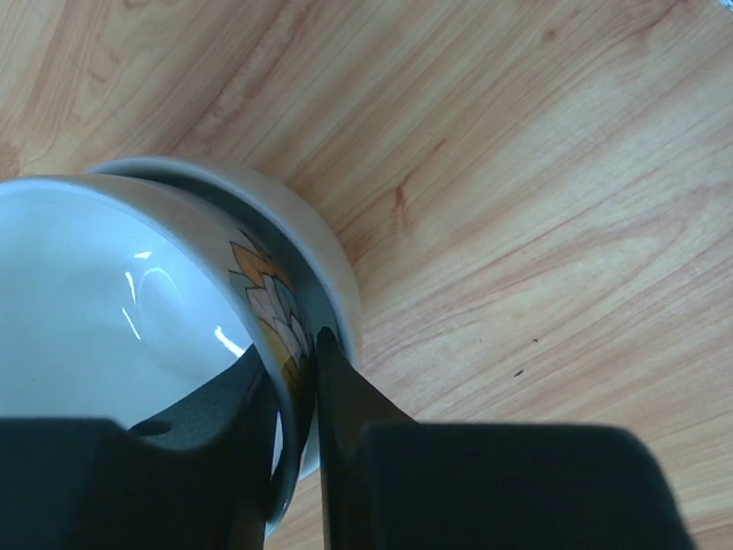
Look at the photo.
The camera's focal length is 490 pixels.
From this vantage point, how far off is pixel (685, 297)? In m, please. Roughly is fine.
0.17 metres
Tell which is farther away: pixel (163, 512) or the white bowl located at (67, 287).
the white bowl located at (67, 287)
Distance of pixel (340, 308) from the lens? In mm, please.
153 millimetres
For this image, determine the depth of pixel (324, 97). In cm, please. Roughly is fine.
17 centimetres
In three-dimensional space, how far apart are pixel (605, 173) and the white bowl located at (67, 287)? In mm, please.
173 millimetres
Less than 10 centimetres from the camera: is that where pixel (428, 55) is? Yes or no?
no
